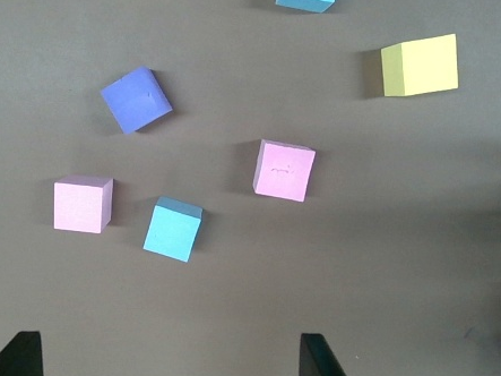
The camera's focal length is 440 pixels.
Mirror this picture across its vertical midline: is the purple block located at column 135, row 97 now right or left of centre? right
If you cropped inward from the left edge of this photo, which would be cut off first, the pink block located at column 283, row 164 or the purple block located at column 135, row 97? the purple block
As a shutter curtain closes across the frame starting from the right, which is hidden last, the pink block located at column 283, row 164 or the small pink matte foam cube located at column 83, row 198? the small pink matte foam cube
